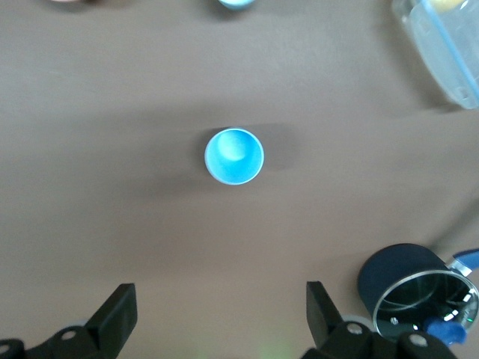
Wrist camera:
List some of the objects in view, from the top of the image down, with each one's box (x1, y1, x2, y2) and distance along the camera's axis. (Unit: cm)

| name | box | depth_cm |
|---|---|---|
| clear plastic container | [392, 0, 479, 109] | 33.3 |
| blue cup | [204, 128, 264, 185] | 46.2 |
| dark blue pot | [357, 244, 478, 340] | 50.8 |

